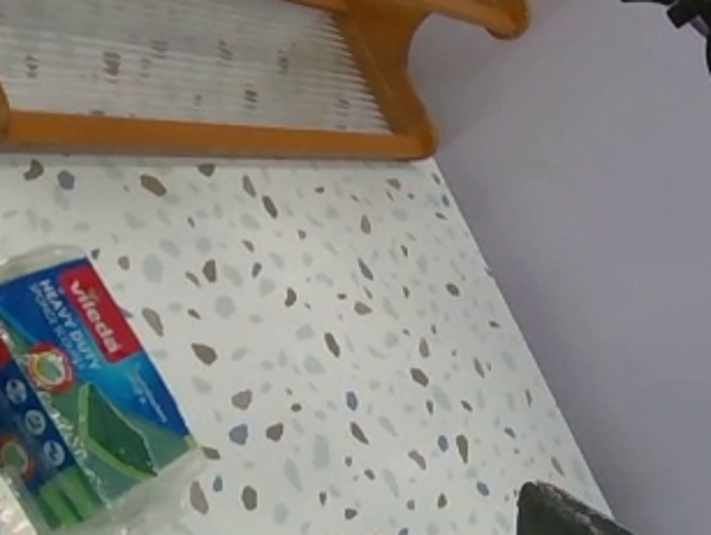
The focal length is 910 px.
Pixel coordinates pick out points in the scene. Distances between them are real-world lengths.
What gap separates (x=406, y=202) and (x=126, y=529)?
0.489 meters

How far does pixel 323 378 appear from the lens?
2.117ft

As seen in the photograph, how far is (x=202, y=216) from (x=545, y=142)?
0.417 m

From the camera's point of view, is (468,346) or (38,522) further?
(468,346)

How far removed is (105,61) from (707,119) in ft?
1.715

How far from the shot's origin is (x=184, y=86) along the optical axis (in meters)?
0.700

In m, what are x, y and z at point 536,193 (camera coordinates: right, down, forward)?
(0.180, -0.073, 0.930)

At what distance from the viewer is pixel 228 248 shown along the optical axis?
0.642 metres

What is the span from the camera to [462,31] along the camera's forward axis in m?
0.970

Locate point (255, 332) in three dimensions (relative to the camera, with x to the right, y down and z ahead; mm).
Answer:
(-69, 45, 619)

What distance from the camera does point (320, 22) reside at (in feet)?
3.007

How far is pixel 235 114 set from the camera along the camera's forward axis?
732mm

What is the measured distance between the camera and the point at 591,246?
2.943ft

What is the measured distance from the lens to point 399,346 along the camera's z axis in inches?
29.04

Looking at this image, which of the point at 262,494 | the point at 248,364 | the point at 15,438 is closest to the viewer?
the point at 15,438

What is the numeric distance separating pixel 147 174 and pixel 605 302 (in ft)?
1.578

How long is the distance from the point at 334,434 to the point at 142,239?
0.187 m

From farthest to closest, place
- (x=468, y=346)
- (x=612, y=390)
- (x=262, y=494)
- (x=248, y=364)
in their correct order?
1. (x=612, y=390)
2. (x=468, y=346)
3. (x=248, y=364)
4. (x=262, y=494)

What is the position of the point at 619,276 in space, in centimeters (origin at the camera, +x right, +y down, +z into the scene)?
(25.2, 1.0, 88.3)

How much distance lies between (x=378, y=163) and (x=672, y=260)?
286mm

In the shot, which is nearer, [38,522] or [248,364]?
[38,522]

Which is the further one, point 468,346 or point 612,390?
point 612,390

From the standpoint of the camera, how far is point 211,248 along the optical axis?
0.629 m
